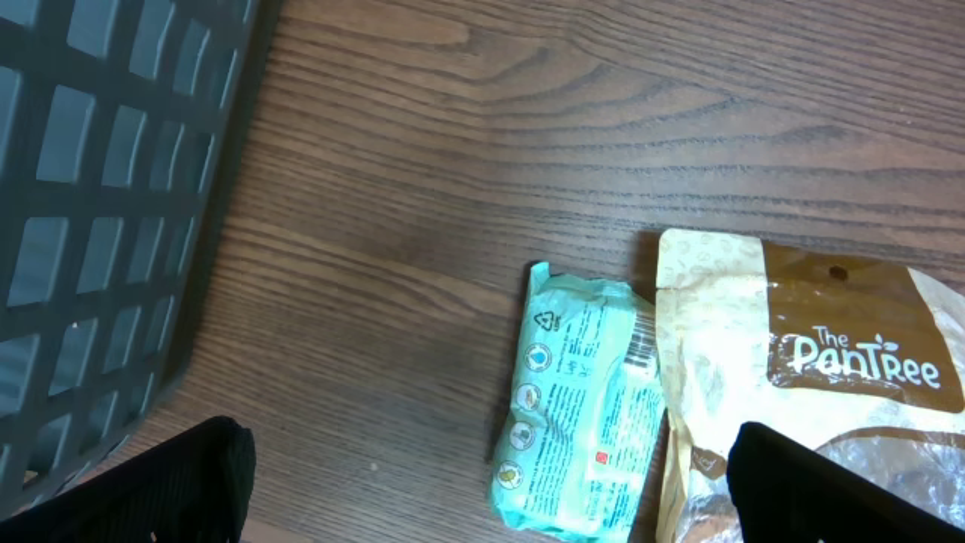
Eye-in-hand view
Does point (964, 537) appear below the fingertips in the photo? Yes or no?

yes

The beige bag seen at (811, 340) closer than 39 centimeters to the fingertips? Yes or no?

yes

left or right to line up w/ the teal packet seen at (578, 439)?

right

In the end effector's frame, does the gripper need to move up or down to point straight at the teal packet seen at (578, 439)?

down

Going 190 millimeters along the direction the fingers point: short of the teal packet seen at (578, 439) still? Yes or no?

no

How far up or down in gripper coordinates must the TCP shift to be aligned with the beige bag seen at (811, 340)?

down 4.0 centimeters

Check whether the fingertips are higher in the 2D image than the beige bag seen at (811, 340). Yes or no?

no

